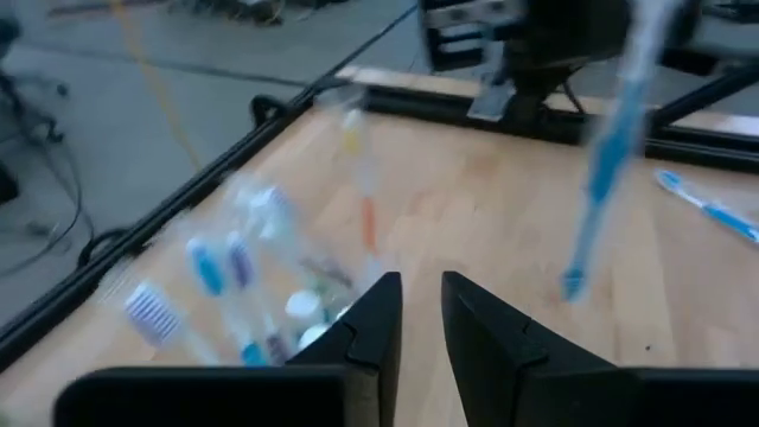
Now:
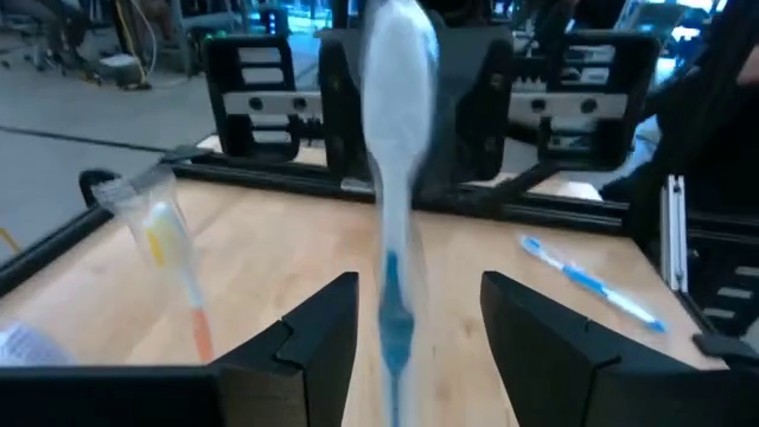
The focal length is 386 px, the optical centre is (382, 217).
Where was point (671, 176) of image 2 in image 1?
out of view
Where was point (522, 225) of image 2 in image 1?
[661, 160]
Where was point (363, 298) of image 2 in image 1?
[487, 218]
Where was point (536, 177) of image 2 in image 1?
[690, 107]
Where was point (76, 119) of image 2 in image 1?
[226, 55]
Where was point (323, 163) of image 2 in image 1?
[450, 91]
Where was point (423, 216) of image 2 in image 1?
[549, 146]
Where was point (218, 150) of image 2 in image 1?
[358, 76]
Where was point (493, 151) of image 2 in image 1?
moved
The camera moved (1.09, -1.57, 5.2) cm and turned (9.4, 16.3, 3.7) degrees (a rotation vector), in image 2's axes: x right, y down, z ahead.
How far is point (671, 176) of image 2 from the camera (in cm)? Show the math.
Same point in image 1: out of view, so can't triangulate
Depth ≈ 51.0 cm
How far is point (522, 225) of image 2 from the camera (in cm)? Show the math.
Same point in image 1: (661, 160)
Lens distortion: small
Without the rotation = (661, 160) rotated by (-9.4, -16.3, -3.7) degrees = (515, 216)
Shift in y = 216 - 225 = -9 px, too small to triangulate
Depth ≈ 56.7 cm
